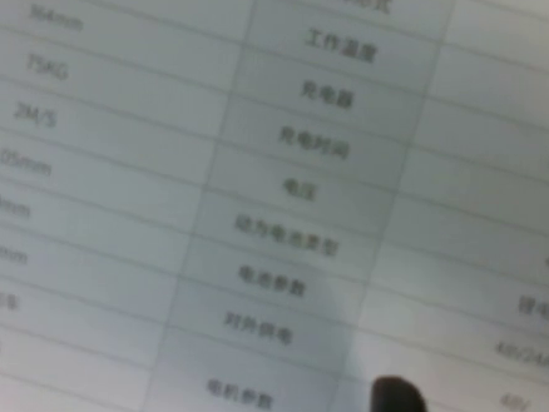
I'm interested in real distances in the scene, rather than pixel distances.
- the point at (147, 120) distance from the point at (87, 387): 4.6 cm
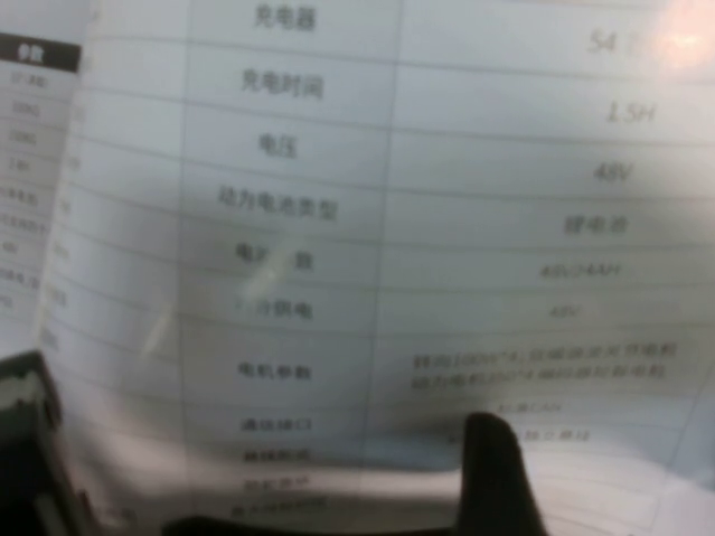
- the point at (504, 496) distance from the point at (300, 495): 5.8 cm
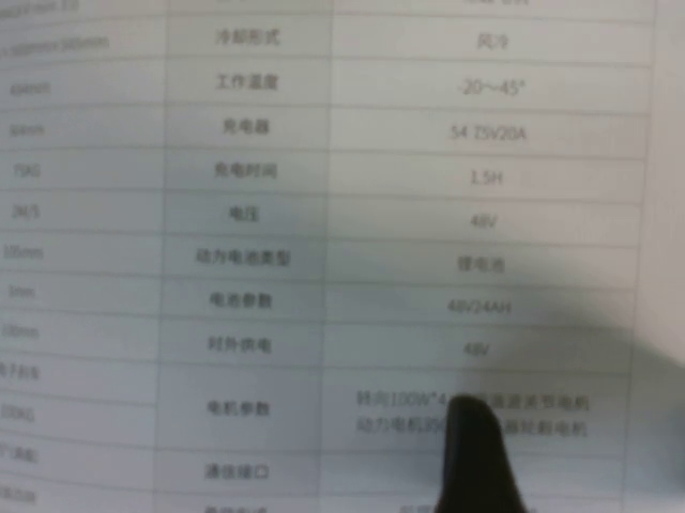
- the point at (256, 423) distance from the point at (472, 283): 5.2 cm
